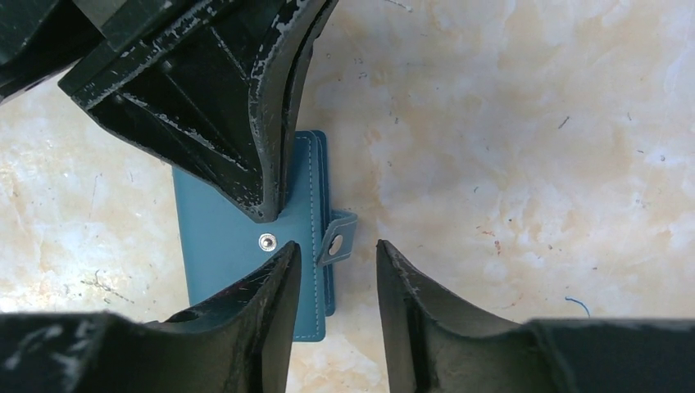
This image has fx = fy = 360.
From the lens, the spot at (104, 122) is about 0.11 meters away.
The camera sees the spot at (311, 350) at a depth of 0.21 meters.
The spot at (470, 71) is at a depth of 0.17 meters.
